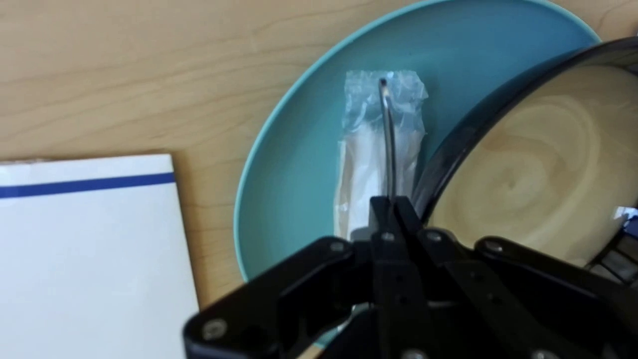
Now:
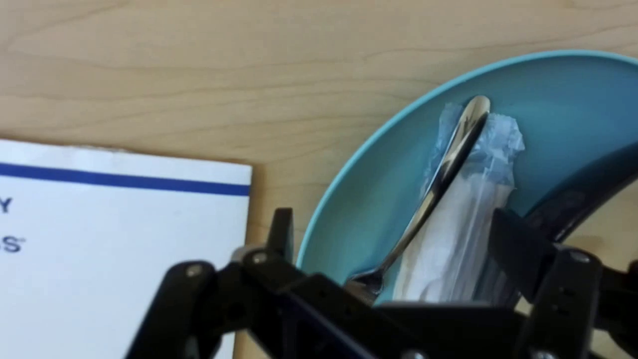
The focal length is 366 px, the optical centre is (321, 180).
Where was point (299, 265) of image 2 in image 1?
[236, 237]
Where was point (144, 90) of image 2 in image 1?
[43, 99]
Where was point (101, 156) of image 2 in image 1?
[19, 168]
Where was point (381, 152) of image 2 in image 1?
[291, 121]
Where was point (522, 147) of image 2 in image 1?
[426, 95]
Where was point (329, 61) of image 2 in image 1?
[221, 41]
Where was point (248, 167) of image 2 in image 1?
[167, 156]
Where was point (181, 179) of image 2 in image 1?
[104, 178]
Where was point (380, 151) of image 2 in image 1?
[290, 120]
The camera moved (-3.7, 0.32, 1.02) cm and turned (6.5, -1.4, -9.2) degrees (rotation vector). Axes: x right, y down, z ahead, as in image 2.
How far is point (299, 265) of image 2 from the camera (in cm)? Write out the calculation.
Same point in image 1: (236, 237)
Lens distortion: small
Without the rotation = (236, 237) rotated by (-6.5, 1.4, 9.2) degrees = (232, 266)
Parallax in x = 232 − 299 = -67 px
Pixels from centre = 232 − 321 = -89 px
Depth = (focal length × move right − pixels from centre × move ahead) / parallax = (366 × (-3.7) − (-89) × 1.02) / (-67) = (-1354.2 − (-90.78)) / (-67) = -1263.42 / (-67) = 18.9 cm
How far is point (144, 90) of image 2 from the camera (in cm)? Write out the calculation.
Same point in image 1: (43, 99)
Lens distortion: small
Without the rotation = (43, 99) rotated by (-6.5, 1.4, 9.2) degrees = (76, 102)
Parallax in x = 76 − 144 = -68 px
Pixels from centre = 76 − 321 = -245 px
Depth = (focal length × move right − pixels from centre × move ahead) / parallax = (366 × (-3.7) − (-245) × 1.02) / (-68) = (-1354.2 − (-249.9)) / (-68) = -1104.3 / (-68) = 16.2 cm
